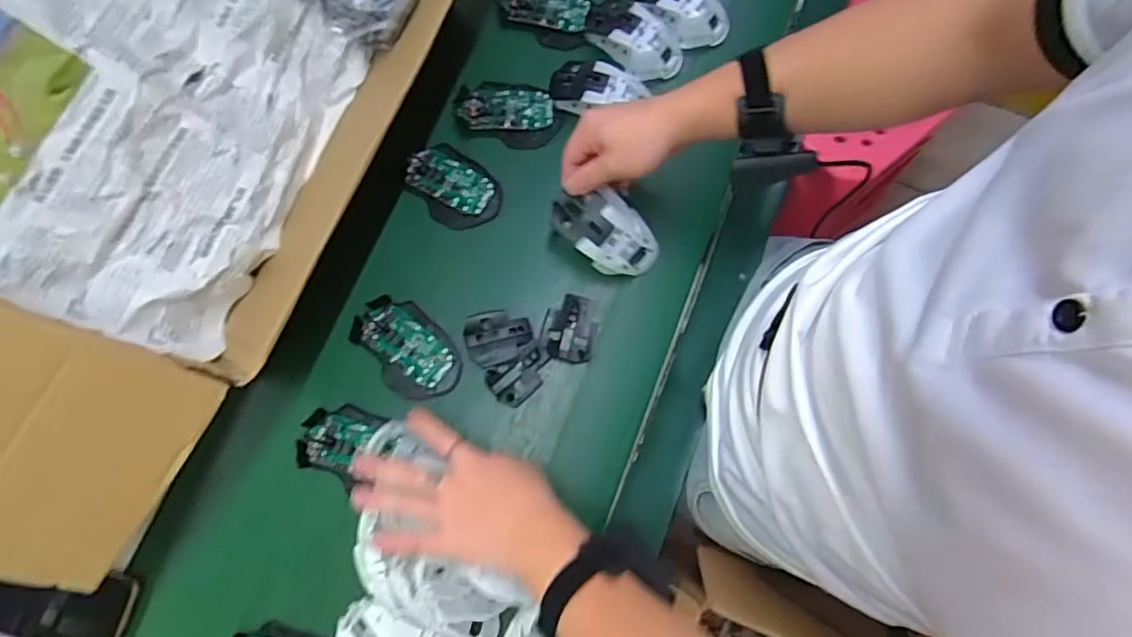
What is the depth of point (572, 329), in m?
0.604
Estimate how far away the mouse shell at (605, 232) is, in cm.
59.8
